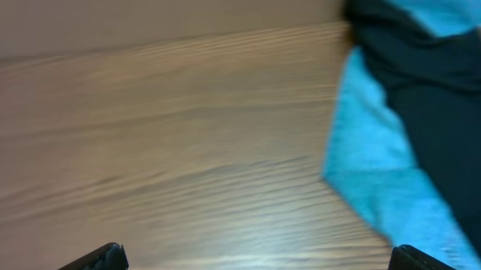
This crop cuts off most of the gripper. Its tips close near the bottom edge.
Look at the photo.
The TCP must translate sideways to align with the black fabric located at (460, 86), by 28 cm right.
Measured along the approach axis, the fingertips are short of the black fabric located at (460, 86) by 32 cm.
